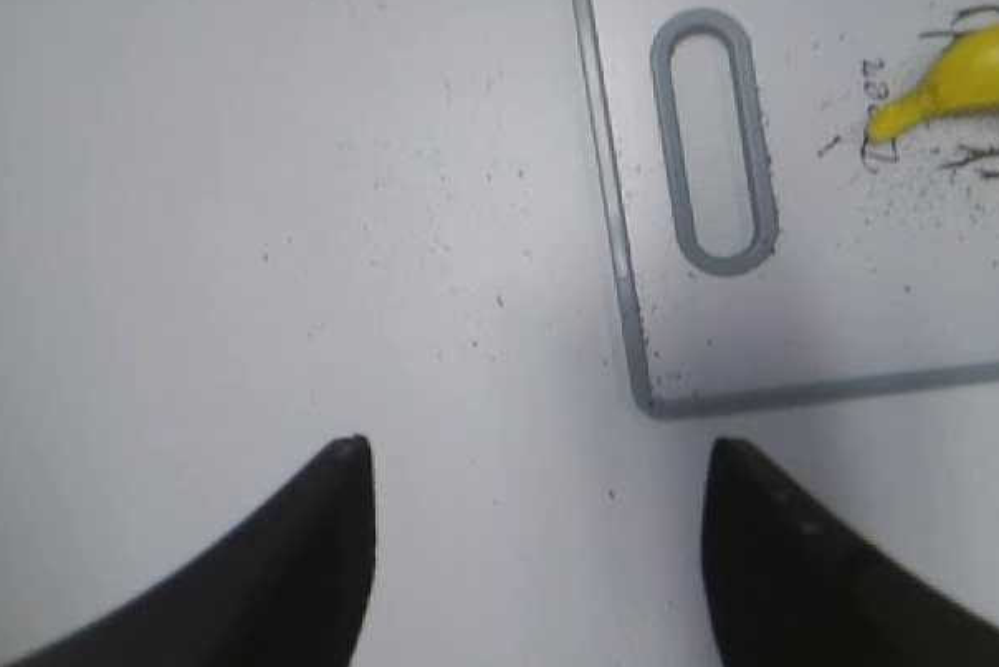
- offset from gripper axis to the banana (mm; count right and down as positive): [164, -42]
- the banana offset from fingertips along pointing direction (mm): 201
